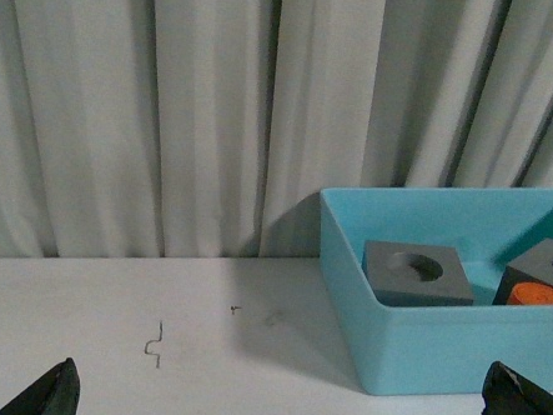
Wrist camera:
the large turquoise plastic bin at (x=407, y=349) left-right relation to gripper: right
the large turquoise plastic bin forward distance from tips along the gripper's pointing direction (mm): 238
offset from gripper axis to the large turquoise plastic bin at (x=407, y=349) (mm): right 140; down 195
